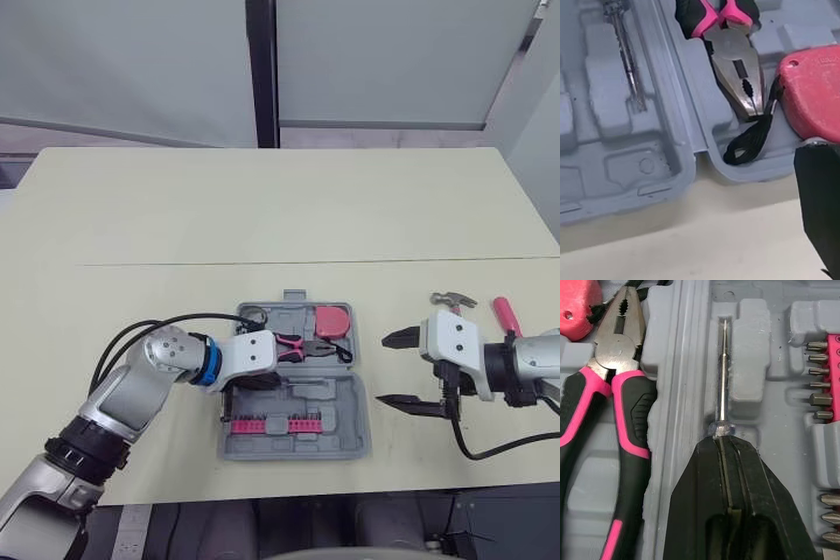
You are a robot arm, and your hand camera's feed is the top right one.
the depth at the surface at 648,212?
about 20.1 centimetres
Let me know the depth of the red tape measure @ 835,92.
about 22.6 centimetres
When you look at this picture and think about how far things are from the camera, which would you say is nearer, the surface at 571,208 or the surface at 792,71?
the surface at 571,208
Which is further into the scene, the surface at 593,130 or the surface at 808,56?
the surface at 808,56
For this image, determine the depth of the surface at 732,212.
about 21.0 centimetres
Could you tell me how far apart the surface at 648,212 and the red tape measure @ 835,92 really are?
about 11.4 centimetres
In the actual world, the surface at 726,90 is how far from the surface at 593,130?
about 7.2 centimetres
